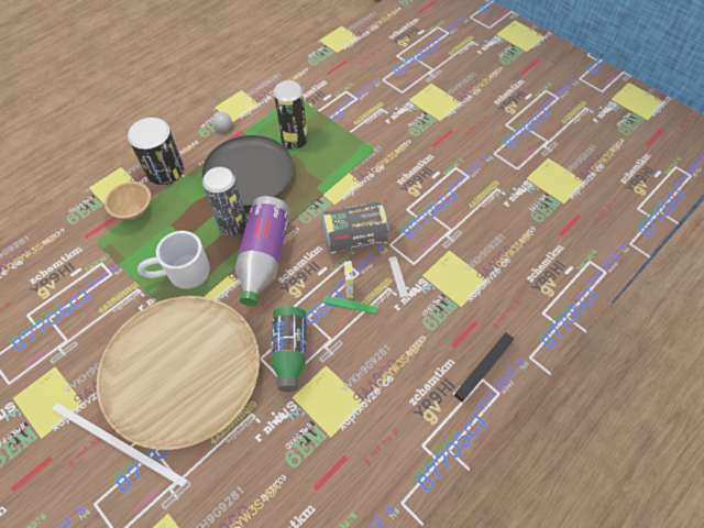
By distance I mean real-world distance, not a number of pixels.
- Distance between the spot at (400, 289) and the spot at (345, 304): 0.097 metres
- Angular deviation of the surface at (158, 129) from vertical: 89°
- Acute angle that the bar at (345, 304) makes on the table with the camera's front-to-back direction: 76°
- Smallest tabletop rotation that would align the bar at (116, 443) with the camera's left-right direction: 27°
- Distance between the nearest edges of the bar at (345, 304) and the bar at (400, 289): 0.043 metres
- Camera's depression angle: 59°
